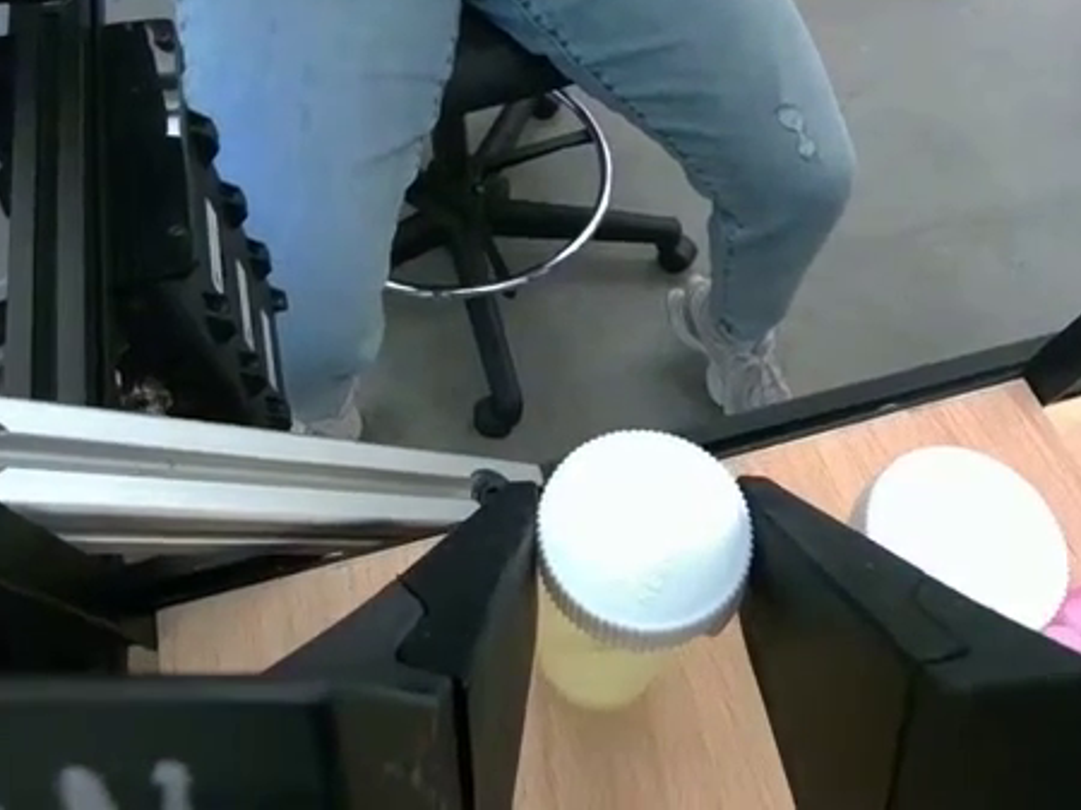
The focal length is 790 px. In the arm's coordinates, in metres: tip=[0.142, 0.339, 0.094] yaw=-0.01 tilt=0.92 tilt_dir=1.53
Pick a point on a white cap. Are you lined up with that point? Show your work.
White cap: pixel (637, 554)
Spot straight below the gripper: (632, 516)
Gap right in the image ≈ -0.002 m
Gap up in the image ≈ -0.011 m
Image right, in the arm's axes = (cos(yaw), sin(yaw)) = (cos(-0.01), sin(-0.01)) = (1.000, -0.010)
Image up, in the arm's axes = (-sin(yaw), cos(yaw)) = (0.010, 1.000)
Move = gap right * image right + gap up * image up = -0.002 * (1.000, -0.010) + (-0.011) * (0.010, 1.000) = (-0.002, -0.011) m
Target = tip + move = (0.142, 0.339) + (-0.002, -0.011) = (0.140, 0.328) m
Distance to move = sqrt((-0.002)^2 + (-0.011)^2) = 0.011 m
Lined up (within 0.02 m)? 0.011 < 0.02, so yes
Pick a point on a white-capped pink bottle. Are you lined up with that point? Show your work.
White-capped pink bottle: pixel (971, 534)
Spot straight below the gripper: (632, 516)
Gap right in the image ≈ 0.042 m
Gap up in the image ≈ -0.006 m
Image right, in the arm's axes = (cos(yaw), sin(yaw)) = (cos(-0.01), sin(-0.01)) = (1.000, -0.010)
Image up, in the arm's axes = (-sin(yaw), cos(yaw)) = (0.010, 1.000)
Move = gap right * image right + gap up * image up = 0.042 * (1.000, -0.010) + (-0.006) * (0.010, 1.000) = (0.042, -0.006) m
Target = tip + move = (0.142, 0.339) + (0.042, -0.006) = (0.184, 0.333) m
Distance to move = sqrt(0.042^2 + (-0.006)^2) = 0.042 m
Lined up (within 0.02 m)? 0.042 >= 0.02, so no
